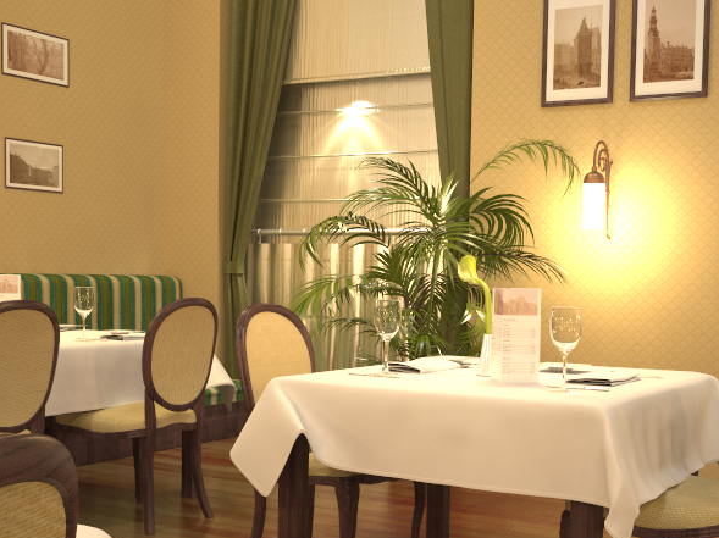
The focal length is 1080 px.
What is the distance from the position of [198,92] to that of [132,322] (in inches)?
63.8

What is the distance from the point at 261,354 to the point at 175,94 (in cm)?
418

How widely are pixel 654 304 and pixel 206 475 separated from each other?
99.7 inches

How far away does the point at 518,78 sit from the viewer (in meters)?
6.16

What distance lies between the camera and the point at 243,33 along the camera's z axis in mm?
7250

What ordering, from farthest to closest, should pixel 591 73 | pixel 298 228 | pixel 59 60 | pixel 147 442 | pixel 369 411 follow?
pixel 298 228
pixel 59 60
pixel 591 73
pixel 147 442
pixel 369 411

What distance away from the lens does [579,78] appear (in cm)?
596

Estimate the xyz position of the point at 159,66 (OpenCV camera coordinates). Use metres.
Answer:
(-1.35, -1.37, 7.52)

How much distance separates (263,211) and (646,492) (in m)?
4.99

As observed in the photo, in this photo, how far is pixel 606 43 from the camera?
588 centimetres

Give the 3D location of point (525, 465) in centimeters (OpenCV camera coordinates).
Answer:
(42, 50, 271)

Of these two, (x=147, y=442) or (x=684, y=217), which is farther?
(x=684, y=217)

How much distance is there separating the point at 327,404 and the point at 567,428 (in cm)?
71

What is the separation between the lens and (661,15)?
572 centimetres

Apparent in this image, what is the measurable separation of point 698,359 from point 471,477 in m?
3.17

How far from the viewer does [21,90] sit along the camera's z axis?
6.54 m

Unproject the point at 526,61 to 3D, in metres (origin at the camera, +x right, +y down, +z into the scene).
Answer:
(0.94, -1.16, 6.14)

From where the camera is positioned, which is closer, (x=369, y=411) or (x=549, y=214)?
(x=369, y=411)

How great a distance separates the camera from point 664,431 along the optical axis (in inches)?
118

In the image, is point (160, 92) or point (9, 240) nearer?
point (9, 240)

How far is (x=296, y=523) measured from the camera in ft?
10.3

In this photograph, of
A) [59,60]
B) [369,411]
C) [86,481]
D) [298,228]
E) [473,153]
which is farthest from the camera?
[298,228]

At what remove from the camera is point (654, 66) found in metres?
5.73
